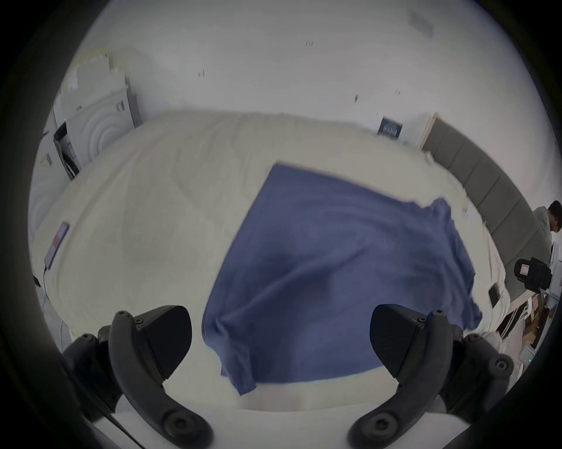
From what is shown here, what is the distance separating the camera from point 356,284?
24.5 centimetres

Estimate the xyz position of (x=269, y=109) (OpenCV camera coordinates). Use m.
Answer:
(-0.076, -0.731, 0.879)

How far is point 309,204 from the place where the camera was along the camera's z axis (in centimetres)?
34.4

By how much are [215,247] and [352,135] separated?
0.799 metres

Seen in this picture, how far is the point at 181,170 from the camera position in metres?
0.378

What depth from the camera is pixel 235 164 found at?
1.331 feet

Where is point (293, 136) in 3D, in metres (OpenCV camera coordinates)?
(0.045, -0.338, 0.574)

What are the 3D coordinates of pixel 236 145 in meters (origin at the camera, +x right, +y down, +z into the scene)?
(-0.142, -0.253, 0.478)

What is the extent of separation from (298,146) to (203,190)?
0.343m

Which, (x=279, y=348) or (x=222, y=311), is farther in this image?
(x=222, y=311)

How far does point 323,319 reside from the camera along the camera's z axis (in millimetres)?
207

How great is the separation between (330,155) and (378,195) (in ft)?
0.691

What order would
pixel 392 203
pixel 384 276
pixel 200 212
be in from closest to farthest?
pixel 384 276, pixel 200 212, pixel 392 203

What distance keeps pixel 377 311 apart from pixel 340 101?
3.736 feet

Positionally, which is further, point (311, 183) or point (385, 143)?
point (385, 143)

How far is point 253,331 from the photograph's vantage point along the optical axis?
0.616 feet

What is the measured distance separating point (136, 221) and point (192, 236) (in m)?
0.156

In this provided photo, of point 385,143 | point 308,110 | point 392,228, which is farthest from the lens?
point 308,110

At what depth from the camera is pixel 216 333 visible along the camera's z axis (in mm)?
178

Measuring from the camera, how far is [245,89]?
0.785 meters

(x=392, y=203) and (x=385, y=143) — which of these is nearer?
(x=392, y=203)

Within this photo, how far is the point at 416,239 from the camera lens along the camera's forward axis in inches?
12.28

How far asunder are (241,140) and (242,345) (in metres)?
0.562
